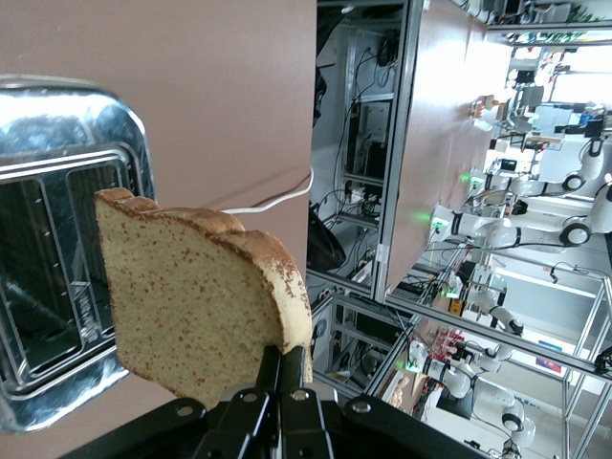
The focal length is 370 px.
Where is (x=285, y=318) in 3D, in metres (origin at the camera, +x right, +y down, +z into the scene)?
(-0.009, 0.035, 0.147)

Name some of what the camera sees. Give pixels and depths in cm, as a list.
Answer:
- bread [196,302]: 17.1 cm

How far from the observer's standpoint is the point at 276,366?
0.456 ft

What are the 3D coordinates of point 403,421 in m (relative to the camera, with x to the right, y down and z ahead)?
(0.026, 0.053, 0.102)

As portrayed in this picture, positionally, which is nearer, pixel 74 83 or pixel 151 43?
pixel 74 83

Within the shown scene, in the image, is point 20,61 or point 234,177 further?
point 234,177

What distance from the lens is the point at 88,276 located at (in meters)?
0.276

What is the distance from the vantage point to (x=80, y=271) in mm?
271

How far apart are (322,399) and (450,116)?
1.908 metres

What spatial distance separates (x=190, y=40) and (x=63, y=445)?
571 mm

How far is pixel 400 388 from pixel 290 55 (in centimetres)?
195.1

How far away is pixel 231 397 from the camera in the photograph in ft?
0.410

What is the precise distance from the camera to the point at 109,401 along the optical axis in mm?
536

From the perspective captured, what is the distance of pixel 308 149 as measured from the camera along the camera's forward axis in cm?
80.2

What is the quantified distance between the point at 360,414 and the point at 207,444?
0.140ft

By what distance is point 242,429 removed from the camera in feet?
0.314

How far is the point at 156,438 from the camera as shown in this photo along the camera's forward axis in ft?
0.318

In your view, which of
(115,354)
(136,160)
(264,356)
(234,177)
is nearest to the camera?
(264,356)
